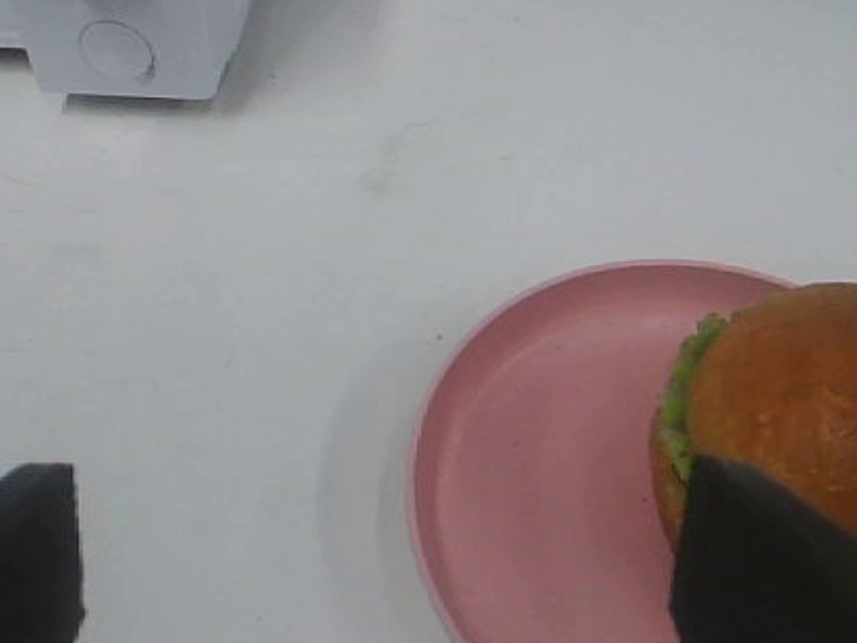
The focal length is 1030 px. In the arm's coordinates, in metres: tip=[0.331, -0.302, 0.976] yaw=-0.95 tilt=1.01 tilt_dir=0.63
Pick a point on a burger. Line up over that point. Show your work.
Burger: at (855, 413)
Where the gripper would land: below the image
Gap right in the image ≈ 0.135 m
Gap up in the image ≈ 0.095 m
Image right, in the arm's axes = (cos(yaw), sin(yaw)) = (cos(-0.95), sin(-0.95)) = (0.582, -0.813)
Image up, in the arm's axes = (-sin(yaw), cos(yaw)) = (0.813, 0.582)
Move = gap right · image right + gap up · image up = 0.135 · (0.582, -0.813) + 0.095 · (0.813, 0.582) = (0.156, -0.054) m
Target = tip + move = (0.331, -0.302) + (0.156, -0.054) = (0.487, -0.356) m
Distance to move = √(0.156² + (-0.054)²) = 0.165 m
Lined up to begin with (within 0.02 m)? 0.165 ≥ 0.02, so no
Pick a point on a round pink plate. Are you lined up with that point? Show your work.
Round pink plate: at (544, 476)
Where the gripper would land: below the image
Gap right in the image ≈ 0.066 m
Gap up in the image ≈ 0.125 m
Image right, in the arm's axes = (cos(yaw), sin(yaw)) = (cos(-0.95), sin(-0.95)) = (0.582, -0.813)
Image up, in the arm's axes = (-sin(yaw), cos(yaw)) = (0.813, 0.582)
Move = gap right · image right + gap up · image up = 0.066 · (0.582, -0.813) + 0.125 · (0.813, 0.582) = (0.140, 0.019) m
Target = tip + move = (0.331, -0.302) + (0.140, 0.019) = (0.471, -0.283) m
Distance to move = √(0.140² + 0.019²) = 0.141 m
Lined up (within 0.02 m)? 0.141 ≥ 0.02, so no
